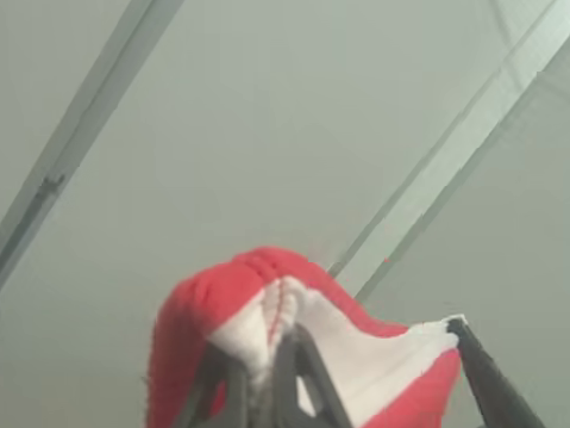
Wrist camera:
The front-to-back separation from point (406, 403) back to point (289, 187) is 116.4 centimetres.
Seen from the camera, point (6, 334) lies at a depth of 93.9 centimetres.
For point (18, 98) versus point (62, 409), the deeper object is point (18, 98).
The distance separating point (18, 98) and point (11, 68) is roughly 4.0 centimetres.
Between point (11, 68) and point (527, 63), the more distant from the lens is point (527, 63).
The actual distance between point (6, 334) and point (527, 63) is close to 129.6 centimetres.
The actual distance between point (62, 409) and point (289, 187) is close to 74.5 centimetres.
